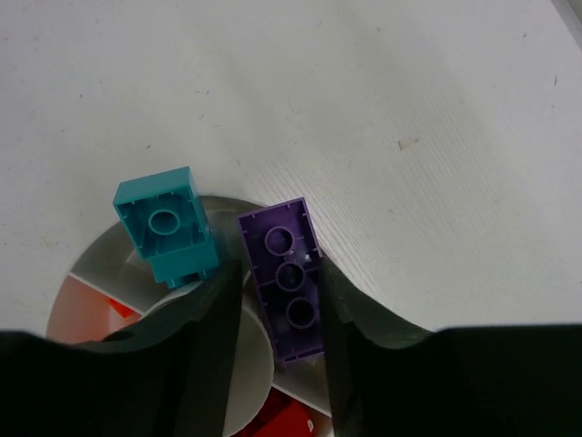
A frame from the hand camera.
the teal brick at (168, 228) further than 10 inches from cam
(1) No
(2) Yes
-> (1) No
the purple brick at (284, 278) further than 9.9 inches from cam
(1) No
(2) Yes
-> (1) No
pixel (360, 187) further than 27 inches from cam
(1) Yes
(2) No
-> (2) No
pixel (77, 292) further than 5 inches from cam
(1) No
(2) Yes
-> (2) Yes
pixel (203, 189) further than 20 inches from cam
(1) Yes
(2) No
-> (2) No
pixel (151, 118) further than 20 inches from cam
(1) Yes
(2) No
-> (2) No
